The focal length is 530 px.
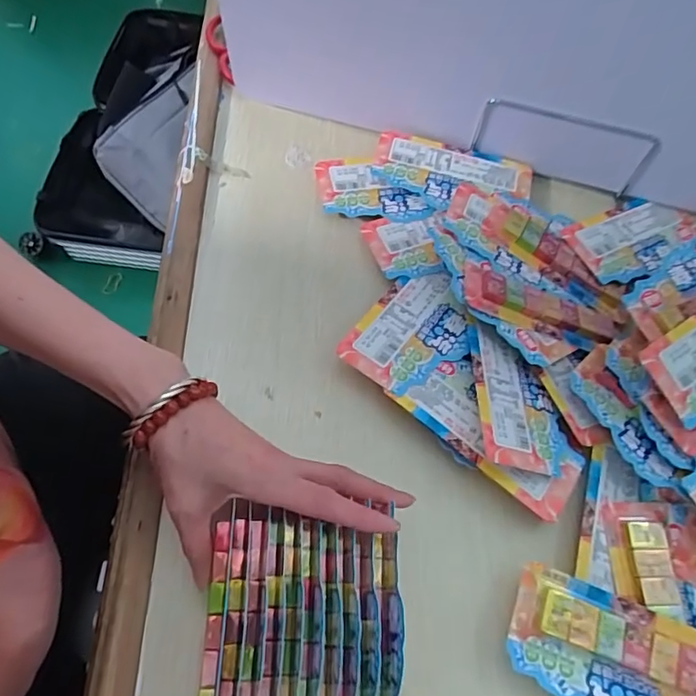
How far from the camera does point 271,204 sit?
1.588 ft

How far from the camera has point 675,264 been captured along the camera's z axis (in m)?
0.420

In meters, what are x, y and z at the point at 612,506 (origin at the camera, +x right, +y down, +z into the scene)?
(0.186, 0.112, 0.373)

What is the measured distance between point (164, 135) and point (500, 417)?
3.229 ft

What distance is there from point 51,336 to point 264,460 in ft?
0.458

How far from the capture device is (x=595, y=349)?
16.48 inches

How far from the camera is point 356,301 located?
1.415 feet

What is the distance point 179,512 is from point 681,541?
33.4 cm

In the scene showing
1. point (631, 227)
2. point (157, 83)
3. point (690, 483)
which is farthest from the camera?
point (157, 83)

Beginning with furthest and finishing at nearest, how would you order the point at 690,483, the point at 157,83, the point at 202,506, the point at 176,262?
the point at 157,83 > the point at 176,262 > the point at 690,483 > the point at 202,506

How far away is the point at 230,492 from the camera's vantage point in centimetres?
30.3

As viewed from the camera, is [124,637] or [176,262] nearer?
[124,637]

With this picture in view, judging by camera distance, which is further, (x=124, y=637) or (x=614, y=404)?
(x=614, y=404)

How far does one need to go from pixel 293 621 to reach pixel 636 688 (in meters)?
0.211

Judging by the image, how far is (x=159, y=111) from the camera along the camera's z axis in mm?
1099

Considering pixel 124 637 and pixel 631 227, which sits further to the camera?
pixel 631 227

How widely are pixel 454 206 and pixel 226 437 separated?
0.909 ft

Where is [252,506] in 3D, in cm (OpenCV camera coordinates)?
(-5.9, 9.8, 32.8)

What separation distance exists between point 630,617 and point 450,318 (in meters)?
0.234

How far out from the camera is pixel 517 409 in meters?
0.381

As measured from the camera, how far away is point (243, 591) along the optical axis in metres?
0.311

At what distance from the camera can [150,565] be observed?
1.101 ft

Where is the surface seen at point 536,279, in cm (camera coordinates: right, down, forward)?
(15.7, -5.7, 44.2)
